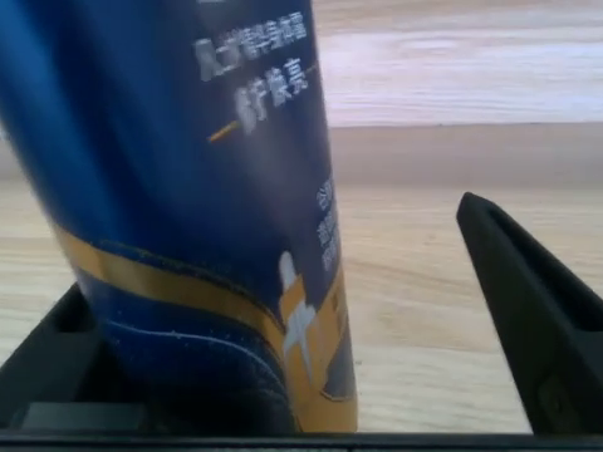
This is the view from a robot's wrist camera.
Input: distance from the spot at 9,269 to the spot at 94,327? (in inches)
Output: Close to 9.4 inches.
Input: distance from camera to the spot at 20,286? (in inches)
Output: About 9.7 inches from the camera.
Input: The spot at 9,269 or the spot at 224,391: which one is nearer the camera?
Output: The spot at 224,391 is nearer.
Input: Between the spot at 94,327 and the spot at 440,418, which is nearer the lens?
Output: Should be the spot at 94,327.
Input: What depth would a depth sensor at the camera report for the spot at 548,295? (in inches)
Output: About 3.4 inches.
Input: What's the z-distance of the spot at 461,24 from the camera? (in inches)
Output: Maybe 14.1 inches.
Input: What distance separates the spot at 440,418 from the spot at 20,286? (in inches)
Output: Best guess: 9.6 inches.
